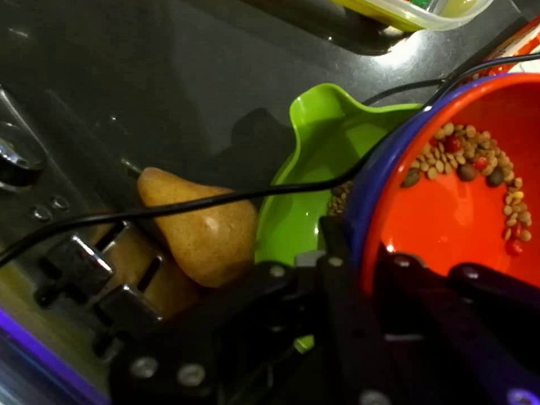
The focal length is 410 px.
Can you tell how far the spot at (x=104, y=275) is from the camera?
a: 43.6 centimeters
b: 10.0 centimeters
c: 20.9 centimeters
c: 20.9 centimeters

For my depth test, please say which of the spot at (x=372, y=268) and the spot at (x=149, y=270) is the farther object.
a: the spot at (x=372, y=268)
b: the spot at (x=149, y=270)
b: the spot at (x=149, y=270)

What distance separates the spot at (x=341, y=40) from the camera?
a: 31.3 centimeters
b: 16.7 centimeters
a: 31.3 centimeters

depth check: the spot at (x=117, y=286) vs the spot at (x=54, y=120), which is farther
a: the spot at (x=54, y=120)
b: the spot at (x=117, y=286)
a: the spot at (x=54, y=120)

